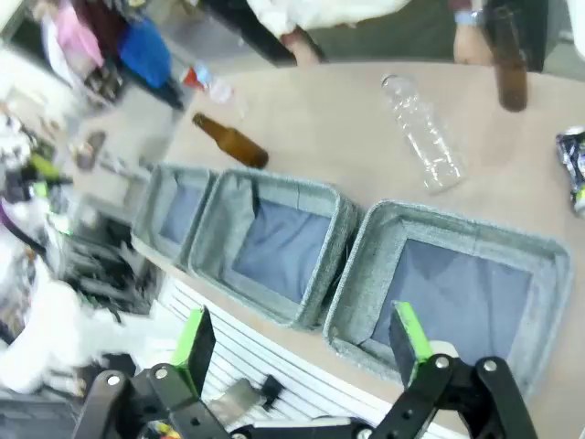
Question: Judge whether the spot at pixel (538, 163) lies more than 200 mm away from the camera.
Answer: yes

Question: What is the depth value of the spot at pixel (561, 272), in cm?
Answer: About 29.7 cm.

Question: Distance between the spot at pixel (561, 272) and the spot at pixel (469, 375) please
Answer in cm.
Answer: Best guess: 33.2 cm.

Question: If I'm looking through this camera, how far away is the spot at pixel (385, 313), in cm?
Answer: The spot at pixel (385, 313) sits about 46.6 cm away.

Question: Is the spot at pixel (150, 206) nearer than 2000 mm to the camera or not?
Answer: yes

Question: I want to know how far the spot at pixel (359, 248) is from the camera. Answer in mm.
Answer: Approximately 446 mm.

